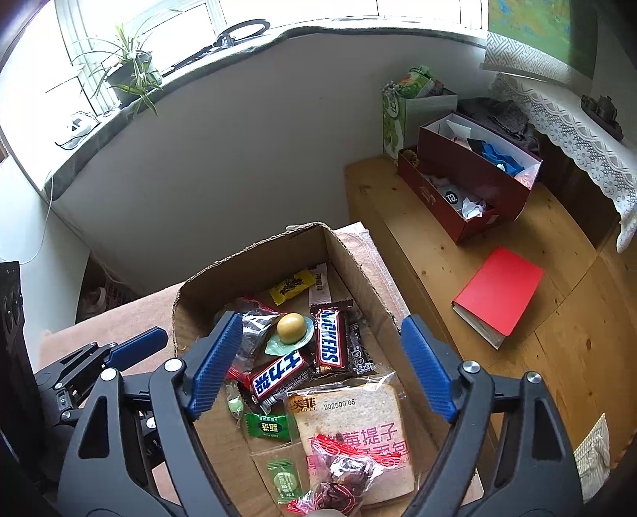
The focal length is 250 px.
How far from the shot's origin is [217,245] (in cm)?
84.3

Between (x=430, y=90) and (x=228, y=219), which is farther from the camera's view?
(x=228, y=219)

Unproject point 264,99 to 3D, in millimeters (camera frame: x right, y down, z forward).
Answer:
(-138, -378, 517)

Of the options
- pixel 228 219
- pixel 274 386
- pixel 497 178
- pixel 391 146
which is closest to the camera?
pixel 274 386

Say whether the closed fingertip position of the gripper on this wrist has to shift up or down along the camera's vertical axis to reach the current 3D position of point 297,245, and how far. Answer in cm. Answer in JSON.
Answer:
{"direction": "up", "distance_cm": 4.2}

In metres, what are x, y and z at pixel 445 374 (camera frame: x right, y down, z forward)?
(0.045, 0.044, 0.071)

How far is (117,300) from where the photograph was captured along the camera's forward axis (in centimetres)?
72.3

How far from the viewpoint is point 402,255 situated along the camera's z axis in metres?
0.57

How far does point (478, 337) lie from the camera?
16.08 inches

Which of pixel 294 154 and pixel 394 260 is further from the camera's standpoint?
pixel 294 154

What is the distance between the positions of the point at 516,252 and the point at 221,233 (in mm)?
916

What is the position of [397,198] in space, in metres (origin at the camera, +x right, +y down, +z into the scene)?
(0.217, -0.148, 0.652)

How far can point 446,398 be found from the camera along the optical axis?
0.06 m

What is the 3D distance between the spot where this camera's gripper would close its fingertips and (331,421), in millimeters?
87

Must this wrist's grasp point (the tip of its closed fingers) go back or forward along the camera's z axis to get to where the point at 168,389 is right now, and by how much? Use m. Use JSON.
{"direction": "back", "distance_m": 0.071}

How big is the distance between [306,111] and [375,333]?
58.8cm

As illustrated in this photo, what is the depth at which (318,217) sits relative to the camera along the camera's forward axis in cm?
91.5

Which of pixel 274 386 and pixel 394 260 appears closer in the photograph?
pixel 274 386

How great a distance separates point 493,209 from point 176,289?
25.64 inches

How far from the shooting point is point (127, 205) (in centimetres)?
57.1

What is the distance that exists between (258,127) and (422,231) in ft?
1.64

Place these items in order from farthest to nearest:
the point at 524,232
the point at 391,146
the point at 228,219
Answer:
the point at 228,219, the point at 391,146, the point at 524,232

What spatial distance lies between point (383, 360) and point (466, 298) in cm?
33.8

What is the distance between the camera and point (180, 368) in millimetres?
69

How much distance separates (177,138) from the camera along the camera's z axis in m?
0.50

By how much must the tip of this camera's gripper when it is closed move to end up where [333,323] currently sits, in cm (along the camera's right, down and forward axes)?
(1.1, 2.5, 7.3)

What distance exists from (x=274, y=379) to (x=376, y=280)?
0.14m
